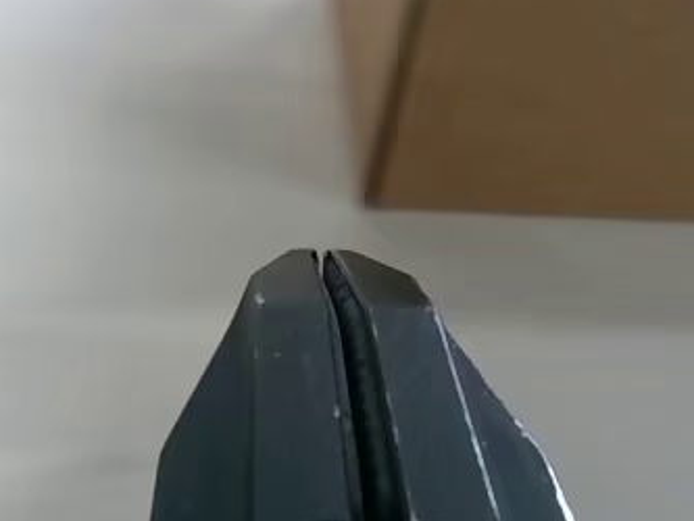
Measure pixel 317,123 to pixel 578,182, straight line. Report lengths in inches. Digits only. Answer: 2.0
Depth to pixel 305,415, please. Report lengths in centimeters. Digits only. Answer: 6.2
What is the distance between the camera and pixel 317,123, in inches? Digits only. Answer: 6.5
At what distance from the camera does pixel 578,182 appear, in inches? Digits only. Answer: 5.7
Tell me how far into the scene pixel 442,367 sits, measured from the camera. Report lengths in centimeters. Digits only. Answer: 6.7
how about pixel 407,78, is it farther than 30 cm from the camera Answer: no
